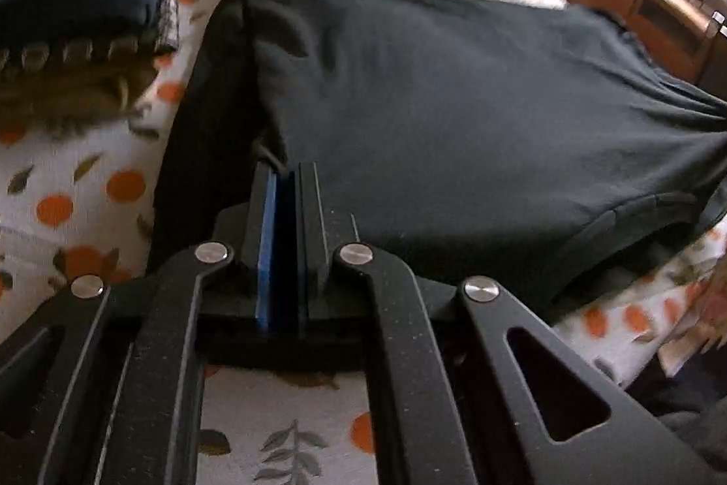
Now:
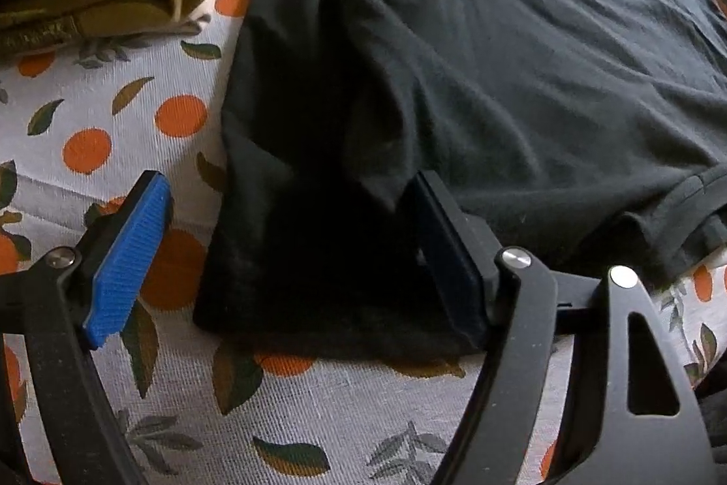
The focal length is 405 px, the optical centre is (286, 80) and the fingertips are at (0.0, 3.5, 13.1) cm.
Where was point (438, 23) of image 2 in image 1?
[341, 105]
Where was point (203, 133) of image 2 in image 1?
[142, 200]
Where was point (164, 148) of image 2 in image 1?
[113, 210]
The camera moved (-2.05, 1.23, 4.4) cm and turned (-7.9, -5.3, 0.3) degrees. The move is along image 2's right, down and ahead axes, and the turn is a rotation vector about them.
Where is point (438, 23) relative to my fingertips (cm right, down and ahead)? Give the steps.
In image 1: (341, 105)
Lens distortion: too large to triangulate
Depth ≈ 17.5 cm
Right of the camera ≈ 6.9 cm
Down from the camera ≈ -2.6 cm
Offset = (right, down, depth) - fingertips = (6.9, -2.6, 17.5) - (0.0, 3.5, 13.1) = (6.9, -6.1, 4.4) cm
Is that point where the fingertips would close? no
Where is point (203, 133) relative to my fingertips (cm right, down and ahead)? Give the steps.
In image 1: (142, 200)
Lens distortion: too large to triangulate
Depth ≈ 14.5 cm
Right of the camera = (x - centre x) × depth / focal length = (203 - 286) × 14.5 / 405 = -3.0 cm
Down from the camera = (y - centre y) × depth / focal length = (133 - 80) × 14.5 / 405 = 1.9 cm
Offset = (right, down, depth) - fingertips = (-3.0, 1.9, 14.5) - (0.0, 3.5, 13.1) = (-3.0, -1.6, 1.4) cm
Is that point where the fingertips would close? no
